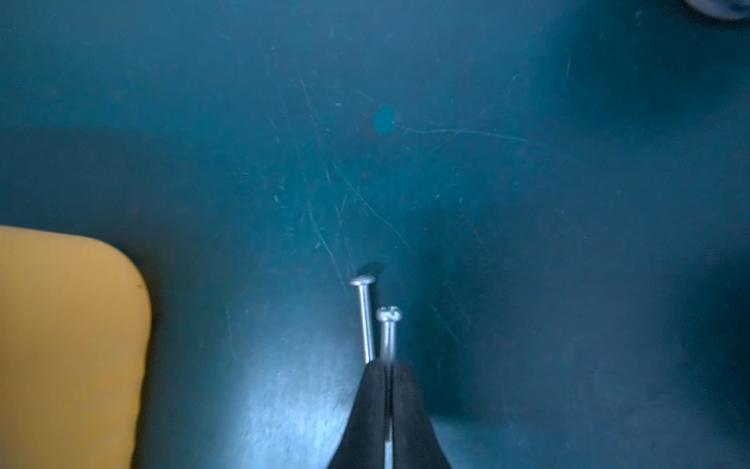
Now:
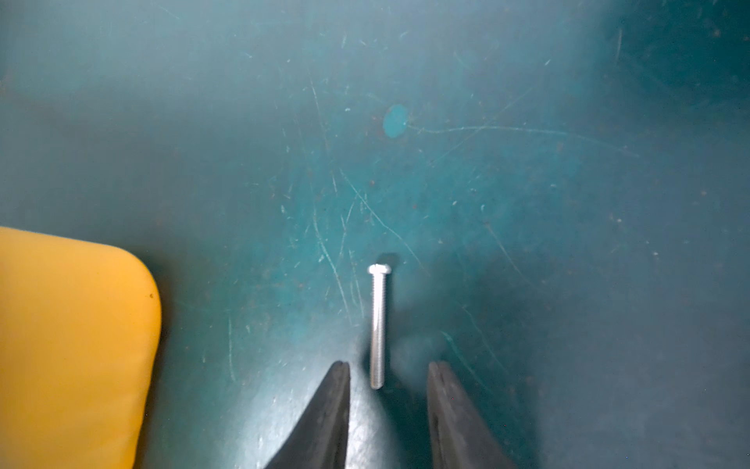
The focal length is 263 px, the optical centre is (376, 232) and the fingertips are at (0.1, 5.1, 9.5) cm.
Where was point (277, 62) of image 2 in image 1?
[262, 50]
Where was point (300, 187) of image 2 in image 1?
[293, 177]
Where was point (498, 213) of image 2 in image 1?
[473, 205]
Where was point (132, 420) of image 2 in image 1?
[131, 407]
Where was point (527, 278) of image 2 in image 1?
[494, 258]
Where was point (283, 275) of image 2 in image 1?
[280, 261]
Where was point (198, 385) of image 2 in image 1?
[198, 368]
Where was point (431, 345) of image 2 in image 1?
[418, 314]
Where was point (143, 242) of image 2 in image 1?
[122, 232]
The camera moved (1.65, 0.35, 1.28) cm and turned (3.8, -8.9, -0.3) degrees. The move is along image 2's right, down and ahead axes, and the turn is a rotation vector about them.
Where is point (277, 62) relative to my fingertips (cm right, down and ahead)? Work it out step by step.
Same point in image 1: (262, 50)
Lens distortion: small
With the camera's turn undone = (262, 50) rotated by (-3.8, 8.9, 0.3) degrees = (312, 83)
Shift in x = 312 - 277 = 35 px
Pixels from centre = 312 - 376 = -64 px
Depth = (focal length · move right - pixels from centre · move ahead) / shift = (263 · 1.65 - (-64) · 1.28) / 35 = (433.95 - (-81.92)) / 35 = 515.87 / 35 = 14.7 cm
Right of the camera ≈ -5.6 cm
Down from the camera ≈ -8.9 cm
From the fingertips = (right, down, depth) - fingertips = (-5.6, -8.9, 14.7) - (0.1, 5.1, 9.5) = (-5.7, -14.0, 5.2) cm
Between the fingers? no
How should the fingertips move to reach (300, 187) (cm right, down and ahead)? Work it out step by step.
Same point in image 1: (293, 177)
Lens distortion: small
With the camera's turn undone = (293, 177) rotated by (-3.8, 8.9, 0.3) degrees = (337, 196)
Shift in x = 337 - 300 = 37 px
Pixels from centre = 337 - 376 = -39 px
Depth = (focal length · move right - pixels from centre · move ahead) / shift = (263 · 1.65 - (-39) · 1.28) / 37 = (433.95 - (-49.92)) / 37 = 483.87 / 37 = 13.1 cm
Right of the camera = (x - centre x) · depth / focal length = (300 - 376) · 13.1 / 263 = -3.8 cm
Down from the camera = (y - centre y) · depth / focal length = (187 - 232) · 13.1 / 263 = -2.2 cm
From the fingertips = (right, down, depth) - fingertips = (-3.8, -2.2, 13.1) - (0.1, 5.1, 9.5) = (-3.9, -7.3, 3.6) cm
Between the fingers? no
